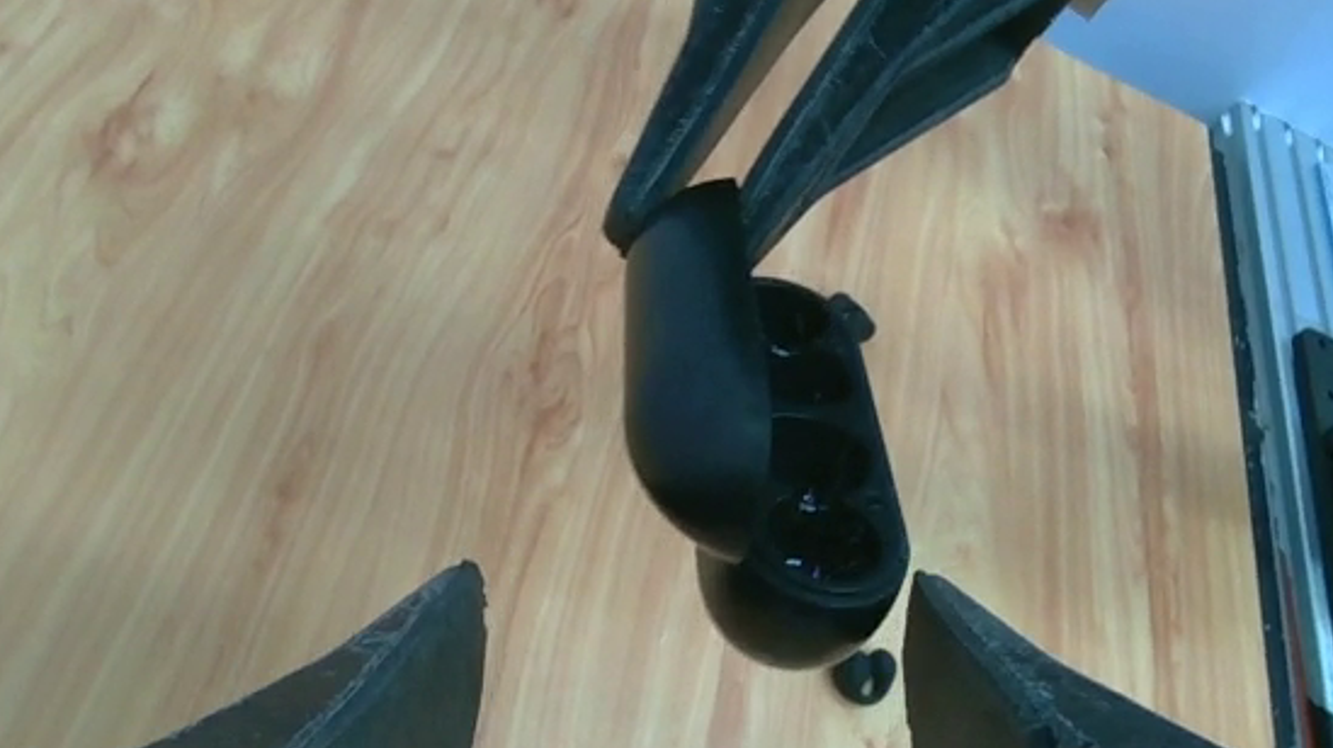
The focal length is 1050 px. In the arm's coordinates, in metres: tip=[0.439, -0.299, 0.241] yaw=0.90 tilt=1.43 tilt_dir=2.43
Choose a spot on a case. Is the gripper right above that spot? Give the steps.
Case: pixel (758, 462)
Going straight down, the gripper lands at: (693, 591)
Offset right in the image ≈ -0.004 m
Offset up in the image ≈ 0.000 m
Image right, in the arm's axes = (cos(yaw), sin(yaw)) = (cos(0.90), sin(0.90)) = (0.622, 0.783)
Image up, in the arm's axes = (-sin(yaw), cos(yaw)) = (-0.783, 0.622)
Move = offset right * image right + offset up * image up = -0.004 * (0.622, 0.783) + 0.000 * (-0.783, 0.622) = (-0.002, -0.003) m
Goal = tip + move = (0.439, -0.299) + (-0.002, -0.003) = (0.437, -0.302) m
Distance to move = sqrt((-0.002)^2 + (-0.003)^2) = 0.004 m
Lined up (within 0.02 m)? 0.004 < 0.02, so yes
